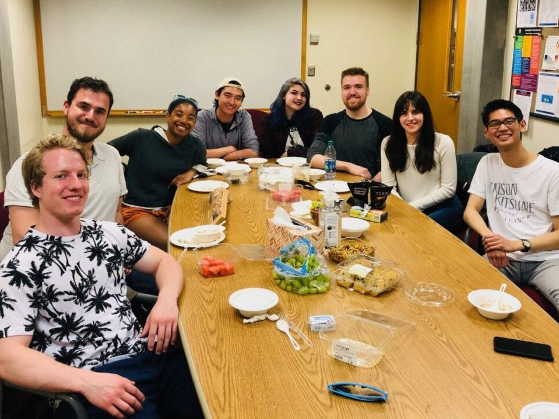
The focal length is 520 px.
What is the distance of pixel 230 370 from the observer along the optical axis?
119 cm

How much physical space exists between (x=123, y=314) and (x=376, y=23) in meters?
4.92

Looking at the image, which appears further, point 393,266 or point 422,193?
point 422,193

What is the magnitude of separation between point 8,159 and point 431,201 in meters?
3.22

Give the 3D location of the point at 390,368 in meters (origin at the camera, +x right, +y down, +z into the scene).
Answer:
(0.26, 0.37, 1.19)

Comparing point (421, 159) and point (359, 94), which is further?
point (359, 94)

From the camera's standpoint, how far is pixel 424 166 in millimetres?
2889

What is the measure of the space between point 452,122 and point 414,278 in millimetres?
3667

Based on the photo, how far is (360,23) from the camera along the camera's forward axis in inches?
220

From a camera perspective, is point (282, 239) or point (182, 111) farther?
point (182, 111)

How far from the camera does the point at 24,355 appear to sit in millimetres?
1259

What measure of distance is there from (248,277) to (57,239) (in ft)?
1.93

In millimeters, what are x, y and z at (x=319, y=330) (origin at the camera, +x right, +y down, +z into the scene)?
(105, 316, 1350)

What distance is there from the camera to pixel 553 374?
45.7 inches

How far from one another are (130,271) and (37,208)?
559 millimetres

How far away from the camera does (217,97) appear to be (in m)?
3.83

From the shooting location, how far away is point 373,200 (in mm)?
2347

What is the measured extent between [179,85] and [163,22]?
0.62 m

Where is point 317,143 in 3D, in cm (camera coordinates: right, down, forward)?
(26, -45, 357)

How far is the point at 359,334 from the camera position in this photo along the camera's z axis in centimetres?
133

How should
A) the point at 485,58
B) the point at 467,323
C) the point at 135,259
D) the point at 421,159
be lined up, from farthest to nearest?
1. the point at 485,58
2. the point at 421,159
3. the point at 135,259
4. the point at 467,323

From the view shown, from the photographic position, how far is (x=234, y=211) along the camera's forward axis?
2455 millimetres

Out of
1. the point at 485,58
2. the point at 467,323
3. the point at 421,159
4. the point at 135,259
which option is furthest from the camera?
the point at 485,58
